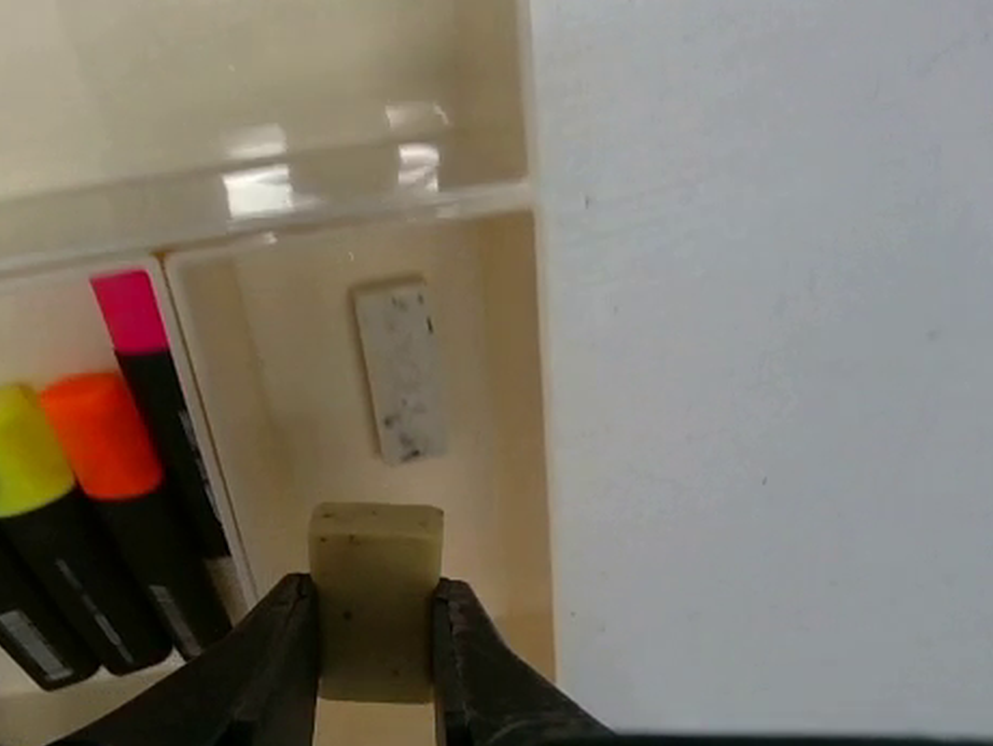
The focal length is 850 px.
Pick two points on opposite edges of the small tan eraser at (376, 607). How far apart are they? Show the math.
True size ≈ 3.5 cm
Edge pixels: (376, 505), (376, 701)
Size in the image = 701 − 505 = 196 px
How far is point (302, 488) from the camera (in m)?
0.267
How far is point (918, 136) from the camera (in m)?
0.234
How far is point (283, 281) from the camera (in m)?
0.233
